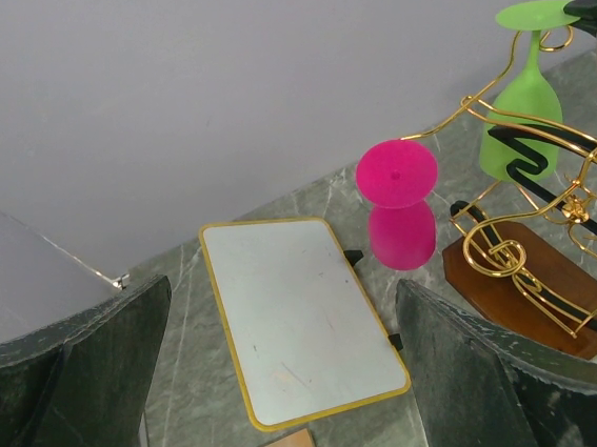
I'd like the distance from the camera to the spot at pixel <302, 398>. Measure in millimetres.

Maybe 455 millimetres.

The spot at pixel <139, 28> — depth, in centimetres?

46.9 centimetres, roughly.

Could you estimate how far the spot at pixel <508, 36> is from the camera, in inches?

It's 26.6 inches away.

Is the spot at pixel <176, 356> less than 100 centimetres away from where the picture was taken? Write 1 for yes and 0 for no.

1

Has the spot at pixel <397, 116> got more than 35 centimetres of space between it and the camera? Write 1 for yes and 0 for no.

1

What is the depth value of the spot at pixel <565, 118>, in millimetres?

I'd say 695 millimetres.

